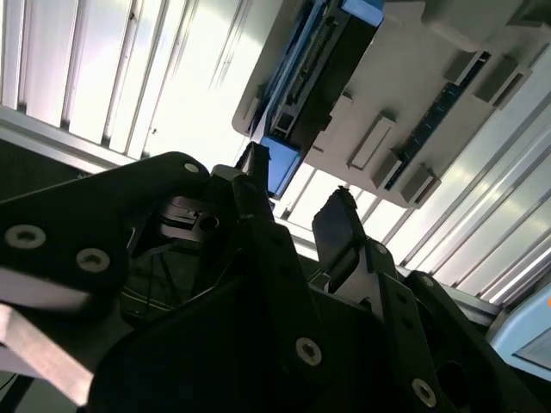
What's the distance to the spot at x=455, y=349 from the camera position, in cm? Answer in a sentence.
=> The range from the camera to the spot at x=455, y=349 is 9.4 cm.
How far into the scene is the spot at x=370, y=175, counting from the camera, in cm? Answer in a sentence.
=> As far as I can tell, the spot at x=370, y=175 is 34.0 cm from the camera.
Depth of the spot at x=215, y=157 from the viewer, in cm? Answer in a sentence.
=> The range from the camera to the spot at x=215, y=157 is 34.5 cm.
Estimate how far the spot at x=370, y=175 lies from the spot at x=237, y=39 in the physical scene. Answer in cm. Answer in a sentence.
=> The distance from the spot at x=237, y=39 to the spot at x=370, y=175 is 17.7 cm.
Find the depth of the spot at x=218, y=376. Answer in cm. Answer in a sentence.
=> From the viewpoint of this photo, the spot at x=218, y=376 is 6.1 cm away.
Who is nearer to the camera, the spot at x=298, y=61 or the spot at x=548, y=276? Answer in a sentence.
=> Between the spot at x=548, y=276 and the spot at x=298, y=61, the nearer to the camera turns out to be the spot at x=298, y=61.
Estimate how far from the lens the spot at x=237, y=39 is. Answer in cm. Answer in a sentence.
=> The distance between the camera and the spot at x=237, y=39 comes out to 28.7 cm.
